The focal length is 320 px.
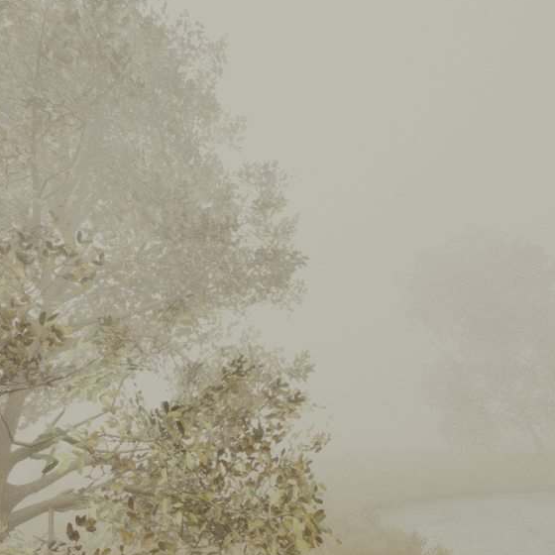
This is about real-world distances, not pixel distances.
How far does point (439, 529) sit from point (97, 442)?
14.3 meters

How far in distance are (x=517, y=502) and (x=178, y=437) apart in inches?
746

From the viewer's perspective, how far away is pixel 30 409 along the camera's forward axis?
28.1 feet

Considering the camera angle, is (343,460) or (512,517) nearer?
(512,517)

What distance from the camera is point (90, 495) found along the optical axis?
4834 mm

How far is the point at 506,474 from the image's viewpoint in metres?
18.2

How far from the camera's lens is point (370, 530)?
11423 millimetres

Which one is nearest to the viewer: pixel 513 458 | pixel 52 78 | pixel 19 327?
pixel 19 327

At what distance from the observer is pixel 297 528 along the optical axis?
393 centimetres

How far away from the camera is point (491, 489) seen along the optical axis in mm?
18038

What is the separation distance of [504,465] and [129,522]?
26100 mm

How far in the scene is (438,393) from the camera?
28531mm

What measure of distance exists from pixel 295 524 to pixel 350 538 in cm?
873

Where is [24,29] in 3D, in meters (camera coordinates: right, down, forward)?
(-4.17, -4.08, 4.80)

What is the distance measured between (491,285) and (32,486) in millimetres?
28893

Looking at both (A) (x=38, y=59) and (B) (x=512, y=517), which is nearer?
(A) (x=38, y=59)

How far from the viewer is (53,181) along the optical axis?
8322 mm

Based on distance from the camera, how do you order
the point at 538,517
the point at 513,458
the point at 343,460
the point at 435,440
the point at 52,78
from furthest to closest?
the point at 435,440
the point at 343,460
the point at 513,458
the point at 538,517
the point at 52,78

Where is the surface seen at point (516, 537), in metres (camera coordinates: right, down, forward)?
(8.03, 8.73, 11.59)

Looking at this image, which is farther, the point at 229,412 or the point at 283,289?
the point at 283,289

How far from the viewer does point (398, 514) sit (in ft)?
47.5
